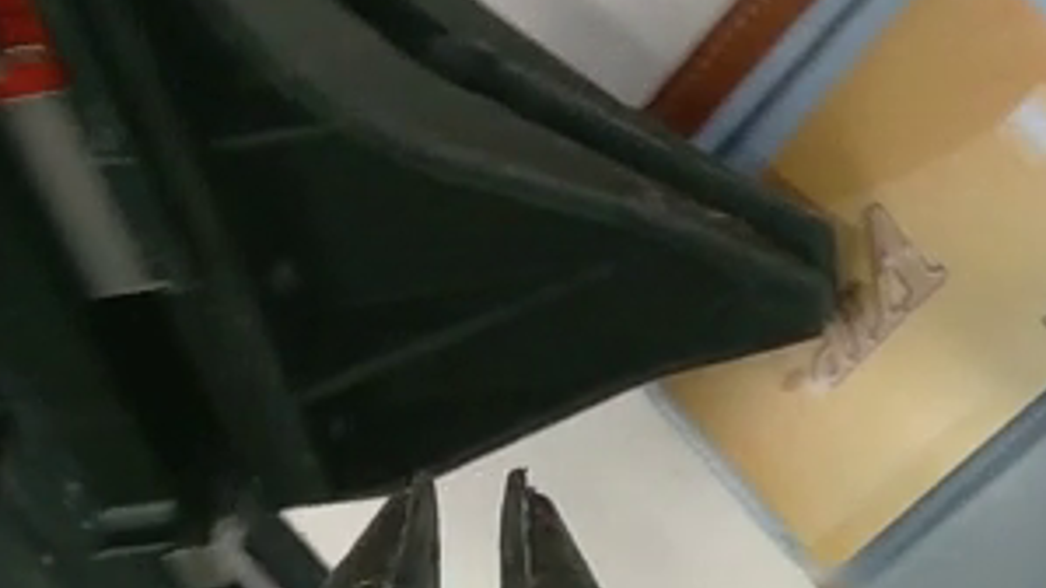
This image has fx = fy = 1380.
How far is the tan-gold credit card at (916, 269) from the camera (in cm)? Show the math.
Physical size ≈ 5.4 cm
Edge pixels: (787, 140), (1042, 395)
Size in the image = √((1042 - 787)² + (395 - 140)²) = 361 px
Distance = focal length × physical size / size in the image = 1380 × 5.4 / 361 = 20.6 cm
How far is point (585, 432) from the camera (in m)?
0.263
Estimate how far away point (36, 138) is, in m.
0.145
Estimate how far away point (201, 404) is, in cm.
18.1
